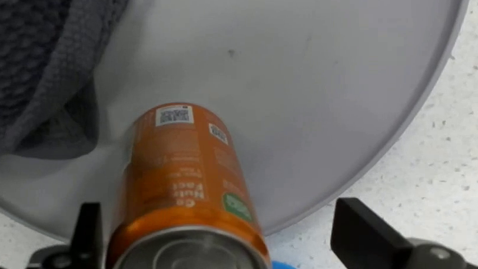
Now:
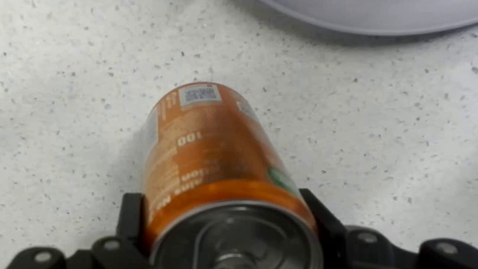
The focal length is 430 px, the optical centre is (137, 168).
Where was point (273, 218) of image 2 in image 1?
moved
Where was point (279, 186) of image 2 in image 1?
moved
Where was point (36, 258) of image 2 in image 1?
on the gripper
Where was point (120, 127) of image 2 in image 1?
out of view
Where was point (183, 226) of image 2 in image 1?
moved
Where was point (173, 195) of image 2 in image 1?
moved
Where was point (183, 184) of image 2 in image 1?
moved
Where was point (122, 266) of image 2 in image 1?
on the gripper
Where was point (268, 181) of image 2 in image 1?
moved
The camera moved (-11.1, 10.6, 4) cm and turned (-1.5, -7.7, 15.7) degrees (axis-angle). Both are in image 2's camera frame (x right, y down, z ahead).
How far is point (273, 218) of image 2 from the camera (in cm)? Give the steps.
Same point in image 1: it moved, so can't triangulate
Depth by eye ≈ 13.6 cm
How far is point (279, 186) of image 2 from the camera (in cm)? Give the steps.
Same point in image 1: it moved, so can't triangulate
Depth by eye ≈ 13.8 cm
